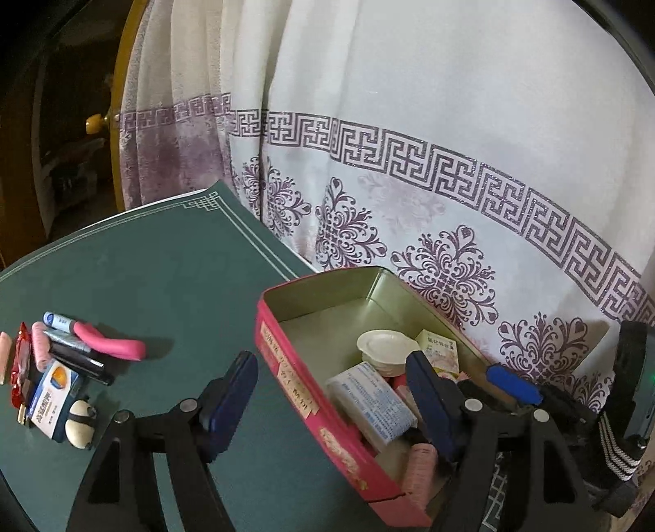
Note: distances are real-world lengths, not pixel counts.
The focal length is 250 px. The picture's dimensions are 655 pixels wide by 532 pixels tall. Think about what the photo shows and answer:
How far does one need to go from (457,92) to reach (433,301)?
0.243 metres

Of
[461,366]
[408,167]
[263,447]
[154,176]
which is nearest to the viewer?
[263,447]

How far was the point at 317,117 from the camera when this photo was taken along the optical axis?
0.266 metres

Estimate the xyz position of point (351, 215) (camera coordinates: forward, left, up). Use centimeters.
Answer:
(29.1, -2.4, 8.6)

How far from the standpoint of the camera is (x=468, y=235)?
9.07 inches

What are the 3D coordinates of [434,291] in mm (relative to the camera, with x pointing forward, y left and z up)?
(290, -126, -4)

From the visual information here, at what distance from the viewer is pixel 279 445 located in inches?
7.13

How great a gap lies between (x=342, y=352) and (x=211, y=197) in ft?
1.447

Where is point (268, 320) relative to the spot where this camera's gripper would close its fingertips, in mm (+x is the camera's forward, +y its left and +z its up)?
(74, 52, 7)

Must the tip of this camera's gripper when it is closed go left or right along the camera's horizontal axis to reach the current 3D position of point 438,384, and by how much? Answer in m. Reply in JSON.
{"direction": "right", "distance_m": 0.041}

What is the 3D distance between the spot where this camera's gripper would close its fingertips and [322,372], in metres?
0.122

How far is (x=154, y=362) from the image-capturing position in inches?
8.10

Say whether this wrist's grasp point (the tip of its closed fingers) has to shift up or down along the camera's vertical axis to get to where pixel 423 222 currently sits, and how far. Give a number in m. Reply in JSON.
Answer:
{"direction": "up", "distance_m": 0.105}

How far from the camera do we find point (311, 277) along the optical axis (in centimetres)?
26.0

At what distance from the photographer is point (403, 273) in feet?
0.991

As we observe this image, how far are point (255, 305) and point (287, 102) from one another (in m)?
0.268

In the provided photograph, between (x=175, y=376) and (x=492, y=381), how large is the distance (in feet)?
0.984

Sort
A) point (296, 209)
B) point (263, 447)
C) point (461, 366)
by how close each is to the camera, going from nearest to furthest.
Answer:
point (263, 447)
point (461, 366)
point (296, 209)

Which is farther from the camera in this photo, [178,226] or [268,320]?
[178,226]

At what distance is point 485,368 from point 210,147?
0.628m

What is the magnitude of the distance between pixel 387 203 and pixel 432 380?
21.8cm

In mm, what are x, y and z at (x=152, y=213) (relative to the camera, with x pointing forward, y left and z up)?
(406, 366, 152)

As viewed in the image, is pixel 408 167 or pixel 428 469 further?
pixel 408 167

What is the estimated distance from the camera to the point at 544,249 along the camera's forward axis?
0.565ft

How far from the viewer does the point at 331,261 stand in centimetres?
34.8

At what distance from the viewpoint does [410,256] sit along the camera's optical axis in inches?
11.18

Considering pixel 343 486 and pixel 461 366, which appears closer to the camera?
pixel 343 486
